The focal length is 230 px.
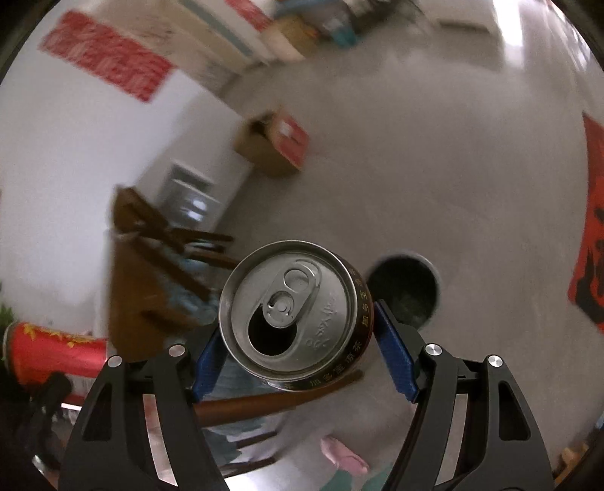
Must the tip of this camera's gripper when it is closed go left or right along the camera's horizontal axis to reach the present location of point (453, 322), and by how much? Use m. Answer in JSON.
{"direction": "right", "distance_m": 0.438}

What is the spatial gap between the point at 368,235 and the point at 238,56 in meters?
2.726

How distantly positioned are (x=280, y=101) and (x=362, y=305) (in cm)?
184.8

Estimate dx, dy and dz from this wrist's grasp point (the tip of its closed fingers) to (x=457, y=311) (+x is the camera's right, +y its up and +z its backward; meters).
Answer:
(0.451, -0.153, -0.430)

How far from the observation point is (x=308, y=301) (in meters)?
0.078

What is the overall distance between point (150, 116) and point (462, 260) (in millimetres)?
1486

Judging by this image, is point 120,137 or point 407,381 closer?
point 407,381

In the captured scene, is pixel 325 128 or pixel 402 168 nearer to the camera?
pixel 402 168

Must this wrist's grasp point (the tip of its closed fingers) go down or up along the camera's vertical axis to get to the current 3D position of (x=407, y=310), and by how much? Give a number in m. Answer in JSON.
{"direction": "down", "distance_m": 0.146}

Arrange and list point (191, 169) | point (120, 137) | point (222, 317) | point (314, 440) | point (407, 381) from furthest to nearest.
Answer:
point (191, 169)
point (120, 137)
point (314, 440)
point (222, 317)
point (407, 381)

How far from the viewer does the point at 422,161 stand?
78.1 cm

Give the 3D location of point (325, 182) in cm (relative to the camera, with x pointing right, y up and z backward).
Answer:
(9.3, 28.9, -100.3)

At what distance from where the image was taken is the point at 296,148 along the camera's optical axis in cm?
110.4

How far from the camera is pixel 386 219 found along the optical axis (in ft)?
2.599

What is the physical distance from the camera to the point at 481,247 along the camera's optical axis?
573 mm

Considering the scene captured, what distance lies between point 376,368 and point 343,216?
0.575 metres

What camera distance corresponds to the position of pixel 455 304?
570 mm

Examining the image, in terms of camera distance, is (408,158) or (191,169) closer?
(408,158)

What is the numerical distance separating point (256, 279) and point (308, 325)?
27mm

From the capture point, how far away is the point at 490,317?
1.615ft

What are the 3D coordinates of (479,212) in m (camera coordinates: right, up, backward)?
(0.582, 0.114, -0.604)

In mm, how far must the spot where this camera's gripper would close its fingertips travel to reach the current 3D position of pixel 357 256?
704

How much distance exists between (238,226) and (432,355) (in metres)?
1.245

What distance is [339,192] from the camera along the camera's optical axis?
3.089 ft

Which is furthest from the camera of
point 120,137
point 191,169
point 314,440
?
point 191,169

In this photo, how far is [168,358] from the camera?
0.061m

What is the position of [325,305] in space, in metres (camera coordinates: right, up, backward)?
(0.007, -0.020, -0.077)
